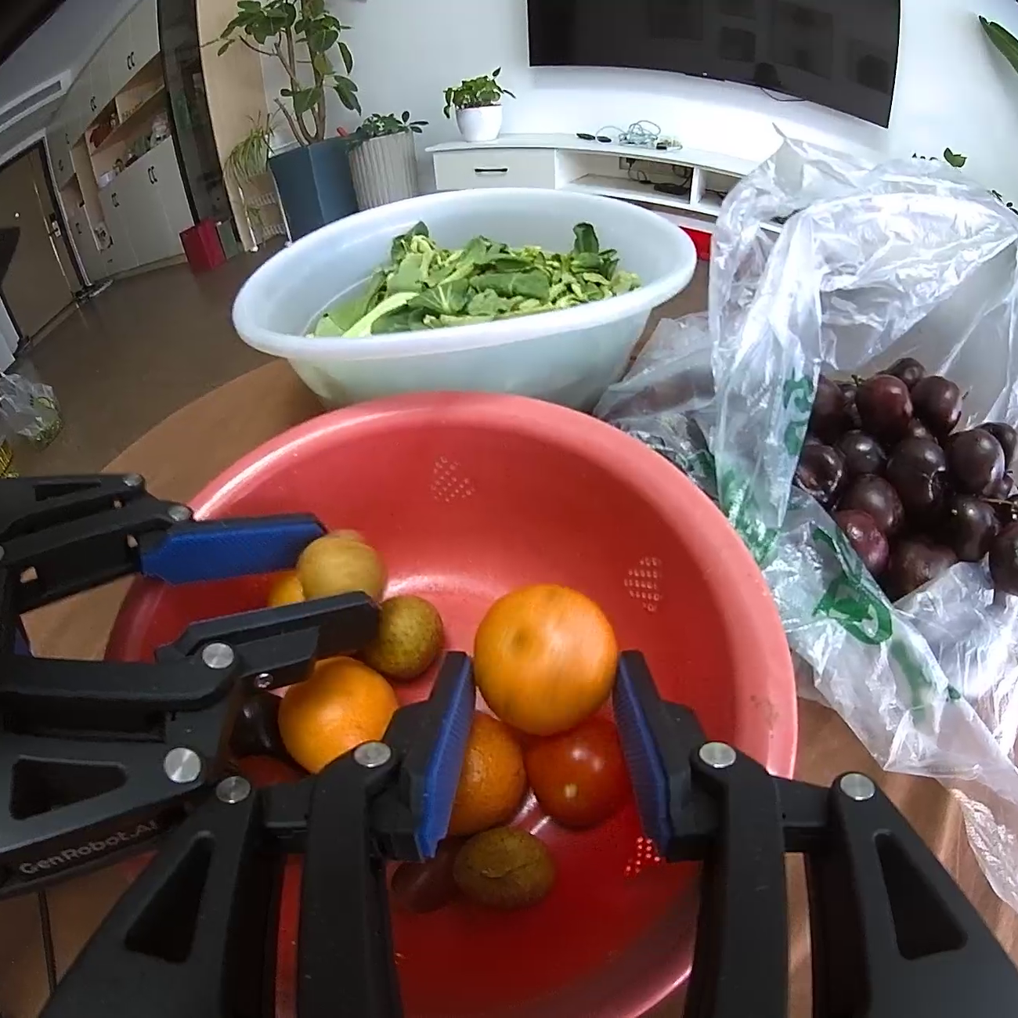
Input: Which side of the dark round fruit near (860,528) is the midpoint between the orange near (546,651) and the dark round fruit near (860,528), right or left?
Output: Left
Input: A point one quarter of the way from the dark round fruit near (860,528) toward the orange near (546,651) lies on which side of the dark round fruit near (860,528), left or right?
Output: Left
